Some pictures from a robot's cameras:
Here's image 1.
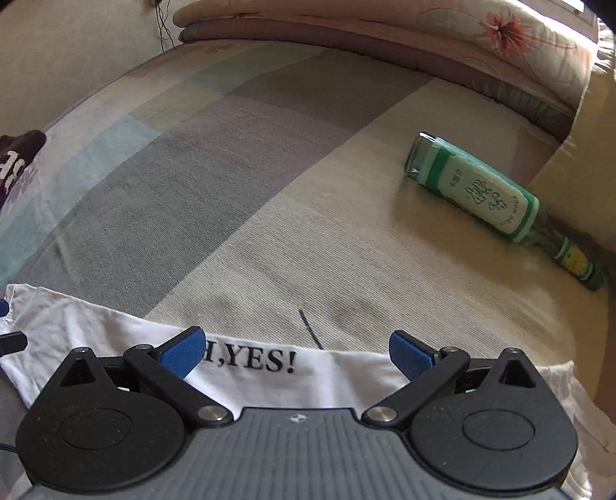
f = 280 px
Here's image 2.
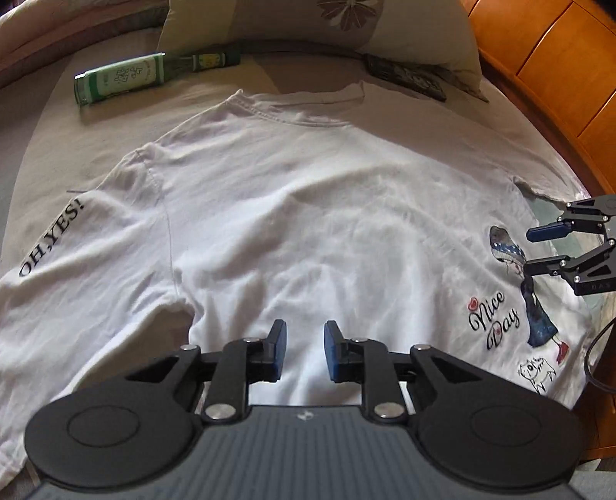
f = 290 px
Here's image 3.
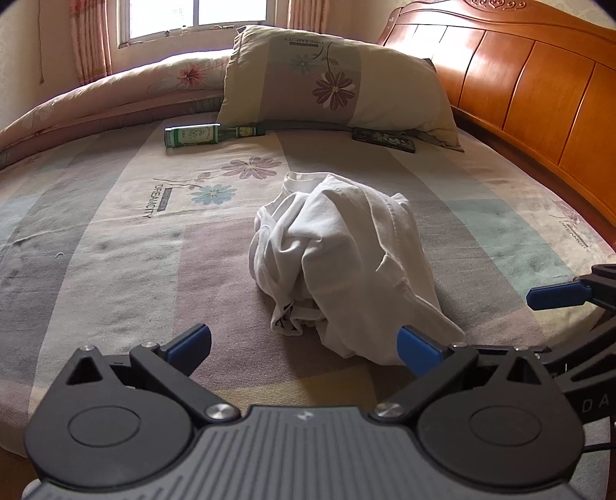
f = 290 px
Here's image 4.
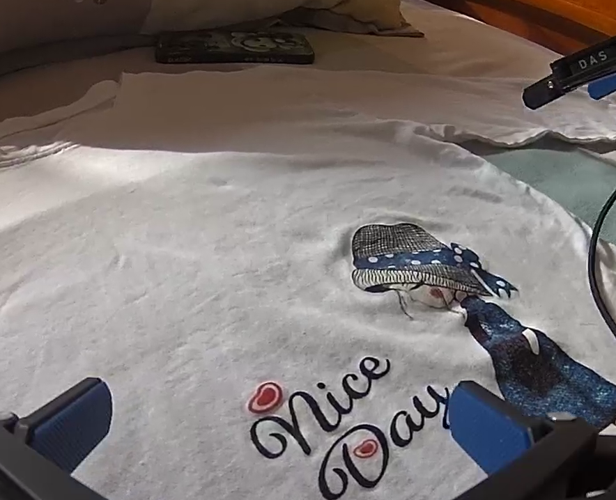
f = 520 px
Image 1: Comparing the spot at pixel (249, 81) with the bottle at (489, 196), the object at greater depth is the spot at pixel (249, 81).
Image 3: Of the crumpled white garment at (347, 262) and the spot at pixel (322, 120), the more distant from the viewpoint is the spot at pixel (322, 120).
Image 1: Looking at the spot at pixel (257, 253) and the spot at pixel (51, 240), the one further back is the spot at pixel (51, 240).
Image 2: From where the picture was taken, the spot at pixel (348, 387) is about 7 inches away.
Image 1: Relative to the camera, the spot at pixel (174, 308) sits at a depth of 8 inches.
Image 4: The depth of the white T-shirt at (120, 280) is 9 inches.
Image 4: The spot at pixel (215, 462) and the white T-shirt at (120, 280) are 4 inches apart.
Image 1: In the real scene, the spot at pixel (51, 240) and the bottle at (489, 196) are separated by 19 inches, point to point.
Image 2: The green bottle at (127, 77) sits 10 inches from the camera.
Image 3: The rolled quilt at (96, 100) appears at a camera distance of 26 inches.
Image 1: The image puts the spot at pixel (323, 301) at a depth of 8 inches.
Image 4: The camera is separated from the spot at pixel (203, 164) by 12 inches.
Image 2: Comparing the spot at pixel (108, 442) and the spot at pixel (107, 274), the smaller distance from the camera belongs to the spot at pixel (108, 442).
